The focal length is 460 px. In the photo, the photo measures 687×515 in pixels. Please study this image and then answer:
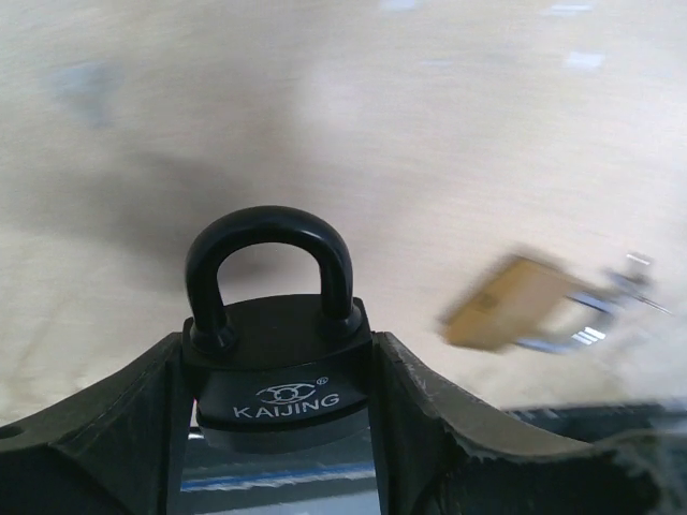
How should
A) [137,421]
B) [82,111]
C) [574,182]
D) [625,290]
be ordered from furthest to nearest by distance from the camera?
1. [625,290]
2. [574,182]
3. [82,111]
4. [137,421]

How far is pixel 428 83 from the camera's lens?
143 mm

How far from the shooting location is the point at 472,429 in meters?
0.072

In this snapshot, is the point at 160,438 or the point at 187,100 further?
the point at 187,100

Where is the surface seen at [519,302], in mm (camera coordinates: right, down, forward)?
(82, 21, 222)

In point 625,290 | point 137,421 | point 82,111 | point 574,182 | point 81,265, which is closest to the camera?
point 137,421

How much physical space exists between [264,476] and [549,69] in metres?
0.285

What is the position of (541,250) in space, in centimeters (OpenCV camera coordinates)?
(9.4, -0.3, 22.6)

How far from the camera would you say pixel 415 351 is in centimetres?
25.9

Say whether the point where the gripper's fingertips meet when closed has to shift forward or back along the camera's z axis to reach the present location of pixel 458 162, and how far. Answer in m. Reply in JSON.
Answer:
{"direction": "forward", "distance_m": 0.023}

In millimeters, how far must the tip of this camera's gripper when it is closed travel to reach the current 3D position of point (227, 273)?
43

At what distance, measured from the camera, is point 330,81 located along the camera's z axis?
132mm

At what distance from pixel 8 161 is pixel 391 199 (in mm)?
121

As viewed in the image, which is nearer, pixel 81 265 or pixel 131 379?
pixel 131 379

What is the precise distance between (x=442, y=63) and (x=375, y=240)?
71 mm

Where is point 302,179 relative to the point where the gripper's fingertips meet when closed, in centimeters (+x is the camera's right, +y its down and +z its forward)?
(0.5, -5.2, 0.6)

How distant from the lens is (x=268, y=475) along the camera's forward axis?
308mm

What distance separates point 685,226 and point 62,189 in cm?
28.6

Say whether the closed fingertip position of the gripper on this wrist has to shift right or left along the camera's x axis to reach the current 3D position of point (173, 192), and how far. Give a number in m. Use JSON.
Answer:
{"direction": "left", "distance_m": 0.035}

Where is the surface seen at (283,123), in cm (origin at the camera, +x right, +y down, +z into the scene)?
(-1.8, -4.0, 13.7)

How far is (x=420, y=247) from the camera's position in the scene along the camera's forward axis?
19.7 cm

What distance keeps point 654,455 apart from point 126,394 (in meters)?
0.085

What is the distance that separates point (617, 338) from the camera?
33.2 centimetres

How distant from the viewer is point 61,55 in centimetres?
10.5

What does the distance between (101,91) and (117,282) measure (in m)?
0.071

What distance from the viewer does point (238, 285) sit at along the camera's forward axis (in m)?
0.181

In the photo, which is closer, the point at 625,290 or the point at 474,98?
the point at 474,98
